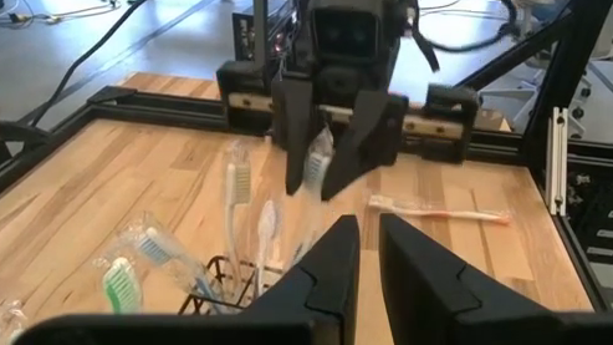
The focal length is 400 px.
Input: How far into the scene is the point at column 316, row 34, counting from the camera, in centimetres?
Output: It's about 26.7 cm away.
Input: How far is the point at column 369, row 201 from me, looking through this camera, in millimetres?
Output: About 543 mm from the camera.
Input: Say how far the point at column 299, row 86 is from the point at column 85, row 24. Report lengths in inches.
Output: They're about 159.7 in apart.
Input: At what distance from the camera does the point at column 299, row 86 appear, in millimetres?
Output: 267 mm.
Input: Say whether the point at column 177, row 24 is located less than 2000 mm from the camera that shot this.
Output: no
